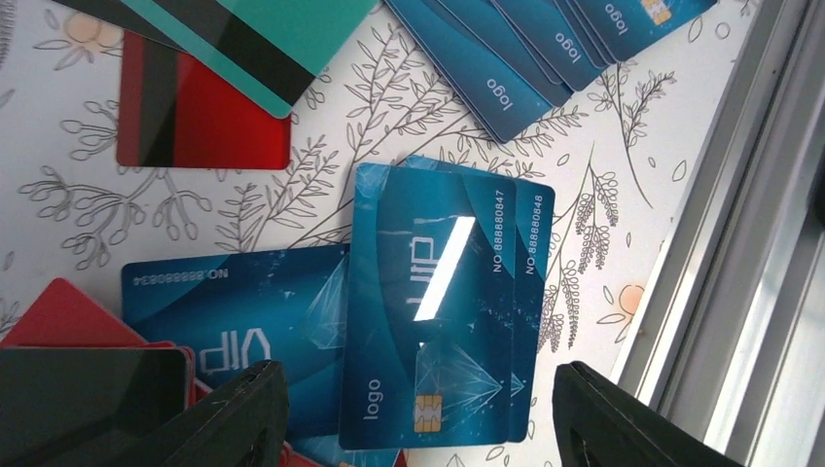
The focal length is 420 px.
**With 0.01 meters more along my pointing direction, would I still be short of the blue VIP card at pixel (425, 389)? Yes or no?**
Yes

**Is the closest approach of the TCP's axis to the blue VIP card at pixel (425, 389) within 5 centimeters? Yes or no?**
Yes

